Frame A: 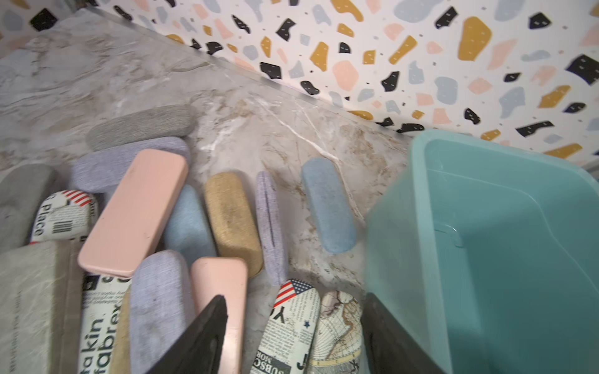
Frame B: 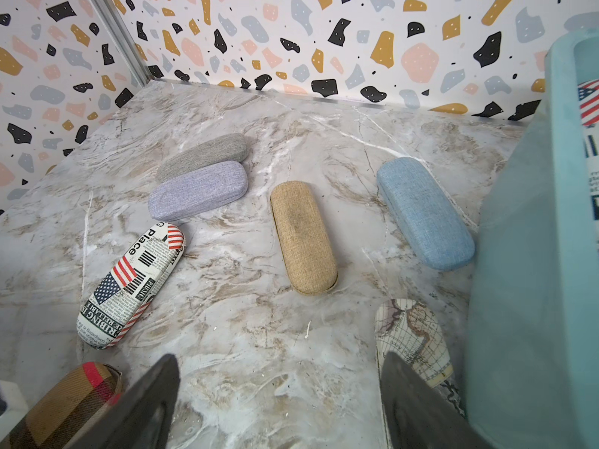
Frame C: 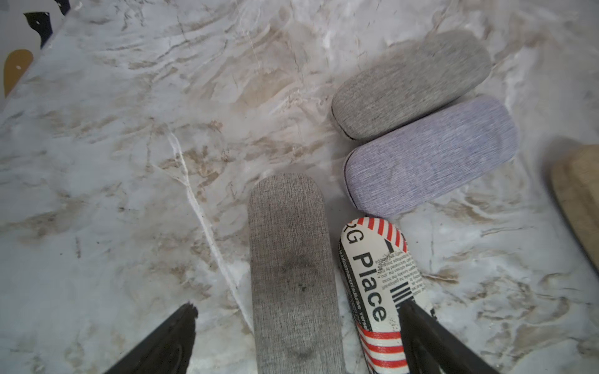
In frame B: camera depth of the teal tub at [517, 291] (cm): 18
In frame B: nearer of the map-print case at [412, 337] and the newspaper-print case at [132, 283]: map-print case
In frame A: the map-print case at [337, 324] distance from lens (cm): 27
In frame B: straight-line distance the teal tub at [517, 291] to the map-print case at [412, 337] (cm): 9
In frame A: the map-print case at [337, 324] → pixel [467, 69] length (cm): 43
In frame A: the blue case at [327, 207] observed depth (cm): 33
